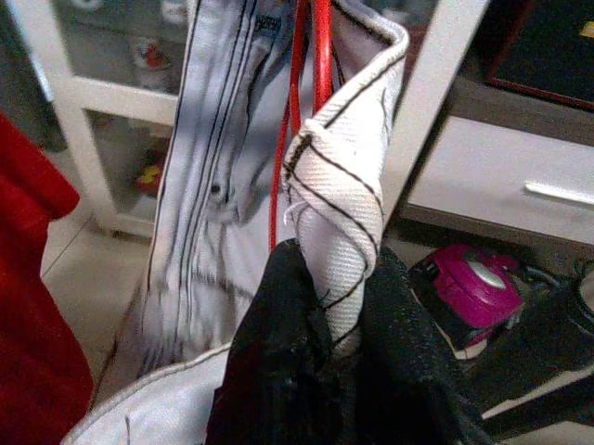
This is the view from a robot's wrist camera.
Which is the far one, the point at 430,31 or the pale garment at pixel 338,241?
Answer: point at 430,31
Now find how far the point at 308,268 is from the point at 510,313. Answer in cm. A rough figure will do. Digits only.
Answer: 93
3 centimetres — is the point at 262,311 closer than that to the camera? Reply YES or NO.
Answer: NO.
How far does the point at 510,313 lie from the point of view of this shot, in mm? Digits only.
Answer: 840
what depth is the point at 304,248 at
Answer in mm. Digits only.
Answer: 65
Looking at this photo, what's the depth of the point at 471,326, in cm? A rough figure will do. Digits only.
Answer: 87
